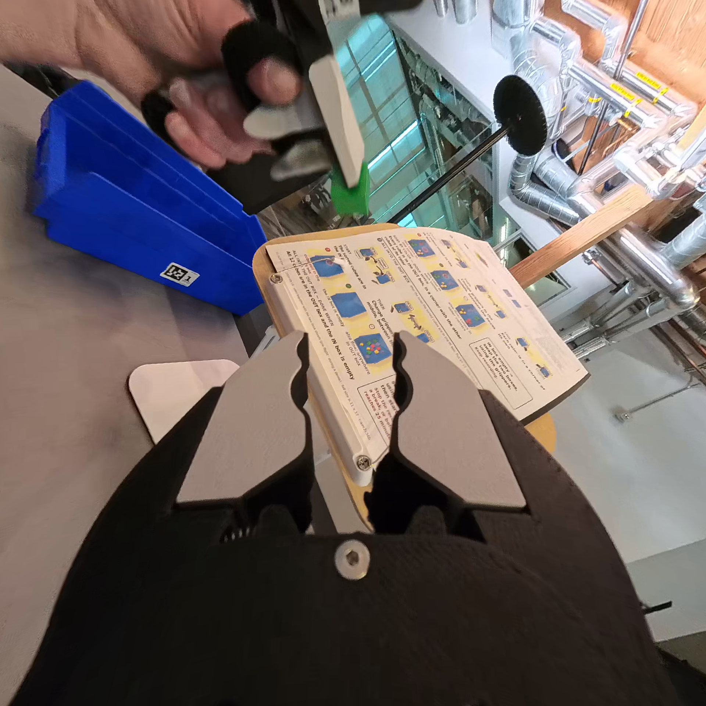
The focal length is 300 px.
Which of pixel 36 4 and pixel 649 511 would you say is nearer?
pixel 36 4

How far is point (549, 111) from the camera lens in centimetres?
247.3

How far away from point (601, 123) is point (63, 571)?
4.32 m

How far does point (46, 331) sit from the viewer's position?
265 millimetres

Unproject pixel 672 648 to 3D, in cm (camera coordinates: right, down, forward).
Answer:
(456.9, 422.8, 423.3)

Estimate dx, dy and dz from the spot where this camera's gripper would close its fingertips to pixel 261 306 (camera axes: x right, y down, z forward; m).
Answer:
(-0.191, -0.090, 0.480)

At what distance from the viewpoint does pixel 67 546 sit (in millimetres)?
201

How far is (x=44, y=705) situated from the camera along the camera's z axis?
0.04 metres

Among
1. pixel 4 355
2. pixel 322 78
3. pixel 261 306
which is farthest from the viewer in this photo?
pixel 261 306

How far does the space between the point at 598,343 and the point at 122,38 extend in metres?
4.61

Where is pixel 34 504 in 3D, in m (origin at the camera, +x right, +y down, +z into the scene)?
(-0.215, 0.102, 0.199)

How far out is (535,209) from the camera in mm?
3363

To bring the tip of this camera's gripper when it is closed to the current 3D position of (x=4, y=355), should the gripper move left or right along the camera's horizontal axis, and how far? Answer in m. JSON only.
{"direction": "left", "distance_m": 0.271}

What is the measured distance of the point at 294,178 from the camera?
44.39 inches

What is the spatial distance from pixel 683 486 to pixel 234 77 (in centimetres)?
507.1

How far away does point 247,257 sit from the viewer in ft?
1.90

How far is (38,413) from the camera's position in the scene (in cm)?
22.8

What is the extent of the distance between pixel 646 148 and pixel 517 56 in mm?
1392

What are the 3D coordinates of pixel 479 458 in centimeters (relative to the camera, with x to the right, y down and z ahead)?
(3.0, 2.5, 7.1)

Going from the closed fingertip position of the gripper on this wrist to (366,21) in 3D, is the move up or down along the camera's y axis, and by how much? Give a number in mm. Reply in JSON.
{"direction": "up", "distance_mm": 4496}

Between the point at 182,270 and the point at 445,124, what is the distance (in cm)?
572.5

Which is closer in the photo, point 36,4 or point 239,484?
point 239,484

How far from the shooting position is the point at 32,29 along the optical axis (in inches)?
6.13

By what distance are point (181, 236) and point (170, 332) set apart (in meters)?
0.12

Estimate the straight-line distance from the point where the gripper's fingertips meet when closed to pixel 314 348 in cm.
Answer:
14.0

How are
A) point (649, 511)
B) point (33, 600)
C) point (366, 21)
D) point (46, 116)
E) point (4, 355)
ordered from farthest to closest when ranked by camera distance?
point (366, 21) → point (649, 511) → point (46, 116) → point (4, 355) → point (33, 600)

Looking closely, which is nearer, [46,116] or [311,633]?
[311,633]
